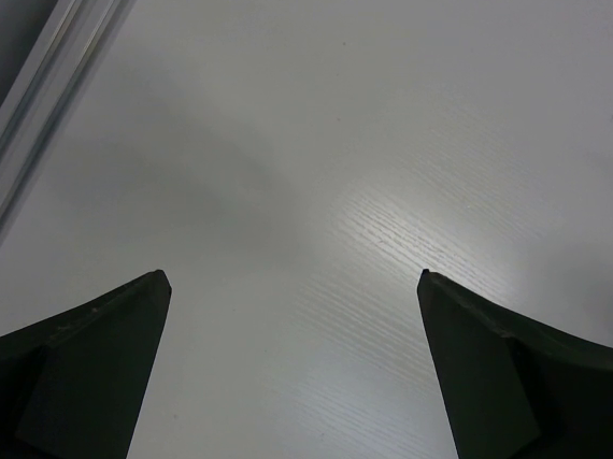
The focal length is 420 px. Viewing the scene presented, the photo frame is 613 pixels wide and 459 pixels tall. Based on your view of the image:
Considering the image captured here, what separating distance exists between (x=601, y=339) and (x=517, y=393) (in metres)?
0.33

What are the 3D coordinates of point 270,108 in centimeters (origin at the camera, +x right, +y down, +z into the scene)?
(-2.6, -8.6, 29.9)

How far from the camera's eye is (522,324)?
92 mm

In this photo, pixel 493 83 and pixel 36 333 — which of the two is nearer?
pixel 36 333

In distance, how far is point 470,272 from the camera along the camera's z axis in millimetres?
323

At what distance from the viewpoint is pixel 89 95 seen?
290 millimetres

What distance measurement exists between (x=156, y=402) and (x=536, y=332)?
306mm

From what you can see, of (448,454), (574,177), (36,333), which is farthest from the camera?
(448,454)

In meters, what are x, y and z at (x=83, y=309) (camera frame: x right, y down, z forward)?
(-0.056, 0.020, 0.106)

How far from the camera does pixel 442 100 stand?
30.6 centimetres

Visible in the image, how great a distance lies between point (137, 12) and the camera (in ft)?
0.94

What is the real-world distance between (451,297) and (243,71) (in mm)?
237

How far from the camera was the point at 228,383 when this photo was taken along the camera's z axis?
32.3 centimetres

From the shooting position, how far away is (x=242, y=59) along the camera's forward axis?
0.29 metres

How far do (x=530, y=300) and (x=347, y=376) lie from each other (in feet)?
0.51

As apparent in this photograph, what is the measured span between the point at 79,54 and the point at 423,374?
34.8 cm

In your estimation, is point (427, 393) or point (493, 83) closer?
point (493, 83)

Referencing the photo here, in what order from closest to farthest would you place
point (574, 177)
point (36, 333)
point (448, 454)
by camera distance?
point (36, 333), point (574, 177), point (448, 454)

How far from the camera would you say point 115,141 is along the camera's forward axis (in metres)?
0.29

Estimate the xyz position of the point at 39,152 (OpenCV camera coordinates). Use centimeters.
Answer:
(-18.9, -5.5, 29.7)

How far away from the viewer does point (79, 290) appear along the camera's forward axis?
30.7 cm

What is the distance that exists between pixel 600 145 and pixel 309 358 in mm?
277

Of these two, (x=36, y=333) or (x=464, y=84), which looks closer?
(x=36, y=333)
